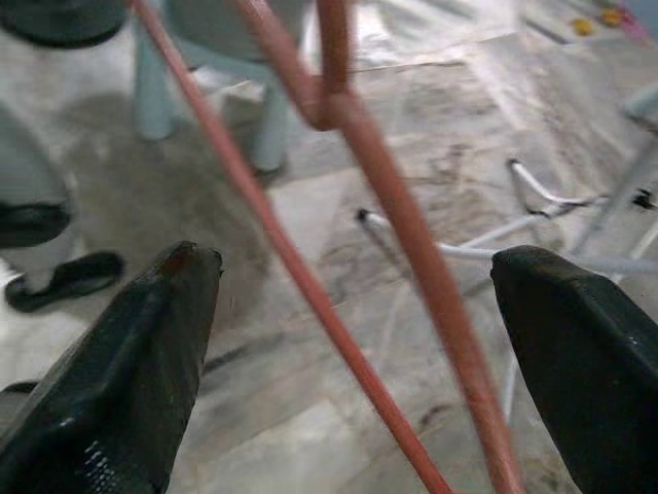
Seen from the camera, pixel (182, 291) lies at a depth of 0.074 meters.
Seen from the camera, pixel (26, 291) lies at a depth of 0.722 meters.
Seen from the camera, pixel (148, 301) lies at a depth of 0.067 meters.
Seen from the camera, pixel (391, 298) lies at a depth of 0.931 meters.
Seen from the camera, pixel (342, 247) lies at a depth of 0.943 meters.
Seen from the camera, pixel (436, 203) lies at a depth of 1.071 meters.
